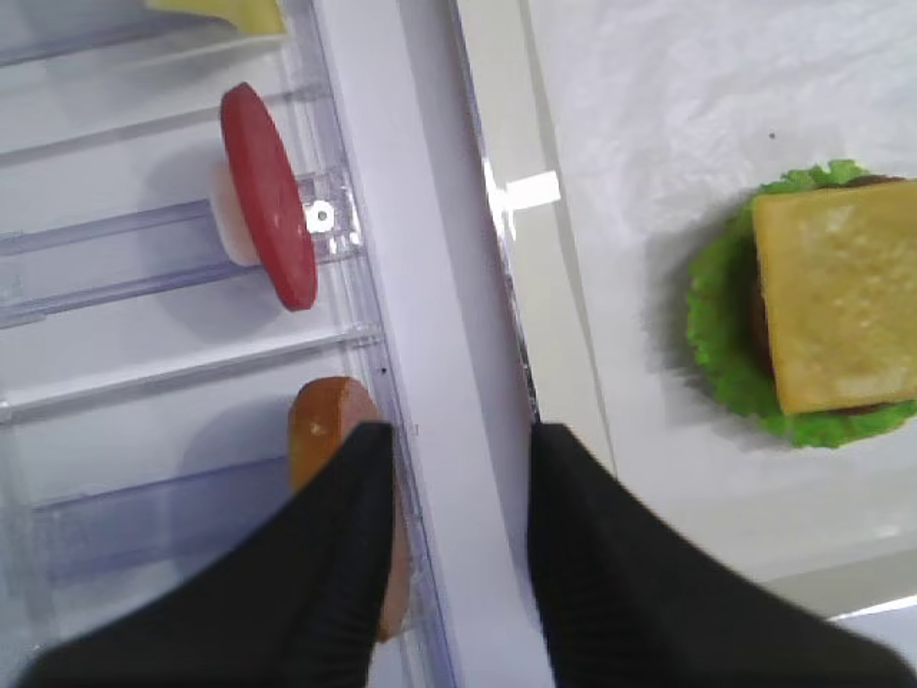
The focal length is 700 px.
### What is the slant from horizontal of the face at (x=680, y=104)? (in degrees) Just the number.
0

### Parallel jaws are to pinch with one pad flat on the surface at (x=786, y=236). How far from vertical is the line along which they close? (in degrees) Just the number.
2

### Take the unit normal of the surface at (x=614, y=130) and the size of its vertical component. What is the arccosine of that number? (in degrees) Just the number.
1

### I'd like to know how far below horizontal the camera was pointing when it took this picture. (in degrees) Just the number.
85

